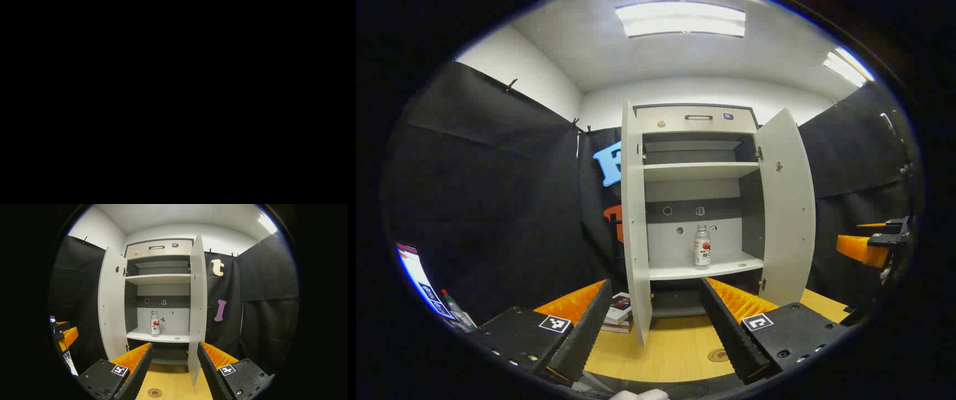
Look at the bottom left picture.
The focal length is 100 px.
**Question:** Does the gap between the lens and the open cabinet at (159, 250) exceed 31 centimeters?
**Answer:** yes

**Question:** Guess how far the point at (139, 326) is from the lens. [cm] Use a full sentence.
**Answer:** As far as I can tell, the point at (139, 326) is 93.1 centimeters from the camera.

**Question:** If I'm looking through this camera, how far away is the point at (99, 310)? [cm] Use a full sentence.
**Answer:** As far as I can tell, the point at (99, 310) is 40.9 centimeters from the camera.

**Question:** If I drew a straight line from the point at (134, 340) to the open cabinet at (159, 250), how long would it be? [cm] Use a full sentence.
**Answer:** The straight-line distance between the point at (134, 340) and the open cabinet at (159, 250) is 85.8 centimeters.

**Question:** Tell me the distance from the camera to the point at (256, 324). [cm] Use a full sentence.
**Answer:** The camera's distance to the point at (256, 324) comes out to 87.4 centimeters.

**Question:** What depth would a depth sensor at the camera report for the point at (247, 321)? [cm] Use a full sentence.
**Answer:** The camera sees the point at (247, 321) at a depth of 107.1 centimeters.

